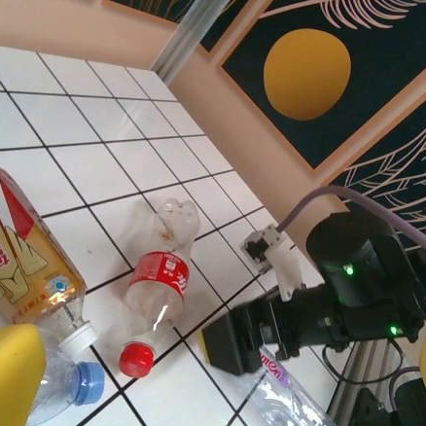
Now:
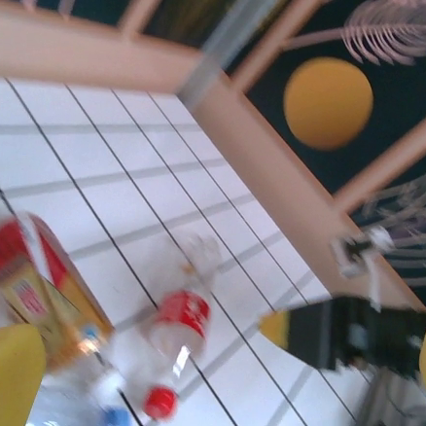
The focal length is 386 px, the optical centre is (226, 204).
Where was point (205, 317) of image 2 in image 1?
[185, 279]
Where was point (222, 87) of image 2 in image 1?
[201, 61]
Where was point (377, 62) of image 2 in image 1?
[355, 30]
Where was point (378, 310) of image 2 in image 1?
moved
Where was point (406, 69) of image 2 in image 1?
[384, 36]
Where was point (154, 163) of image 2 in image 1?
[132, 135]
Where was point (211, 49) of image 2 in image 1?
[188, 21]
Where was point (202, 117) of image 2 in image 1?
[182, 94]
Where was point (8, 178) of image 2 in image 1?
out of view
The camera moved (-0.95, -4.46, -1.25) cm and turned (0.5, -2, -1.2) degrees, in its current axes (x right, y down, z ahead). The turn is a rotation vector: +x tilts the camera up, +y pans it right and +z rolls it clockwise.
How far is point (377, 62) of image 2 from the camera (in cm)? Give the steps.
Same point in image 1: (355, 30)
Lens distortion: small
Without the rotation = (355, 30) rotated by (-0.5, 2, 1.2) degrees = (373, 35)
Parallax in y = 35 - 62 = -27 px
Pixels from centre = 35 - 204 = -169 px
Depth = (focal length * move down - pixels from centre * move ahead) / parallax = (386 * (-4.46) - (-169) * (-1.25)) / (-27) = (-1721.56 - 211.25) / (-27) = -1932.81 / (-27) = 71.6 cm
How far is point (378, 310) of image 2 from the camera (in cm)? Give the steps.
Same point in image 1: it moved, so can't triangulate
Depth: about 35.0 cm
